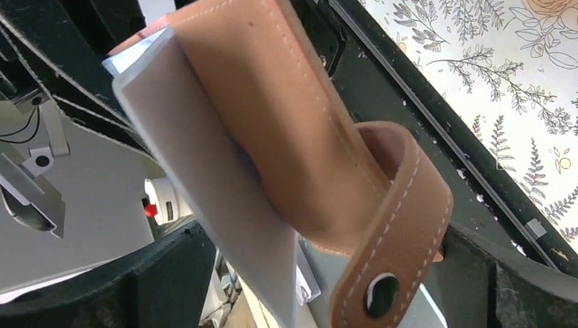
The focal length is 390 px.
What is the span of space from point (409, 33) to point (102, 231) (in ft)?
7.42

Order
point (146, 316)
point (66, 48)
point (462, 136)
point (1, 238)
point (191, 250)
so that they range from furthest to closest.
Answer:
1. point (1, 238)
2. point (462, 136)
3. point (66, 48)
4. point (191, 250)
5. point (146, 316)

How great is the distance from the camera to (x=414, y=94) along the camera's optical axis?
1.188ft

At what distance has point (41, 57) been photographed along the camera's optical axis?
0.17 metres

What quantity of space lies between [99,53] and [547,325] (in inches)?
7.65

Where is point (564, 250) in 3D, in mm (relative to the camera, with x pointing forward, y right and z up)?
(264, 200, -63)

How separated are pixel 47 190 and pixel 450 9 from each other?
0.79 meters

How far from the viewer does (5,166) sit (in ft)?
2.24

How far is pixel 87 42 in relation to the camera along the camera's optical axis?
182 millimetres

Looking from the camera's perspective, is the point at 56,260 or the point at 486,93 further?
the point at 56,260

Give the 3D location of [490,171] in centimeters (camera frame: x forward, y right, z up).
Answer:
(30.6, 16.6, -0.6)

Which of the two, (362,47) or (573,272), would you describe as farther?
(362,47)

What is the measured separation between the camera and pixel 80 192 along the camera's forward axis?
2.31m

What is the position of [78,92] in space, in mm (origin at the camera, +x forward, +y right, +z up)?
(207, -106, 36)

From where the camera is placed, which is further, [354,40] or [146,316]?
[354,40]

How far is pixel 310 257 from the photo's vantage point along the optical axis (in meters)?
0.59

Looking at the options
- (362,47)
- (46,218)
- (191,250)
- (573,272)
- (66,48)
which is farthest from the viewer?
(46,218)

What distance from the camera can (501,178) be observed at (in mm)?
297

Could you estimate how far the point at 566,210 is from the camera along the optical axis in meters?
0.25

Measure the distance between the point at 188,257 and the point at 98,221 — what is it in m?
2.39

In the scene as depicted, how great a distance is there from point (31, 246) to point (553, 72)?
7.860ft

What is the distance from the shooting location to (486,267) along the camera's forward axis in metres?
0.09

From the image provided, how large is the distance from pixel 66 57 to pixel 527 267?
7.34 inches
